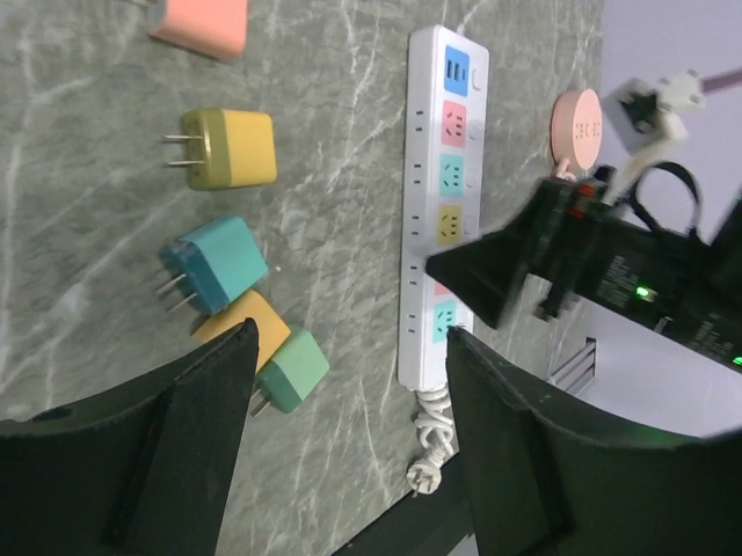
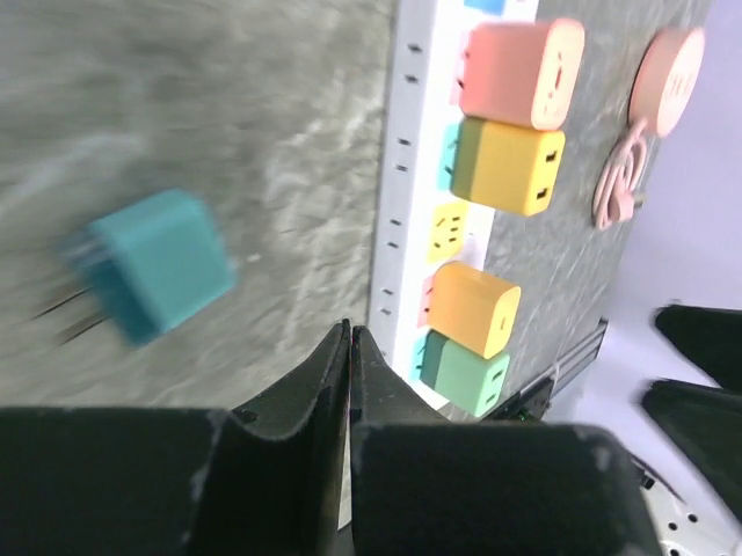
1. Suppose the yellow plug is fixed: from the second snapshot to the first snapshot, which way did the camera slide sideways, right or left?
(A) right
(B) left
(A)
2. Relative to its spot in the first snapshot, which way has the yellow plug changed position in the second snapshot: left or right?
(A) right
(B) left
(A)
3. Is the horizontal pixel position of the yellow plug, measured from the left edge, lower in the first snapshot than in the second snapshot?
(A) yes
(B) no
(A)
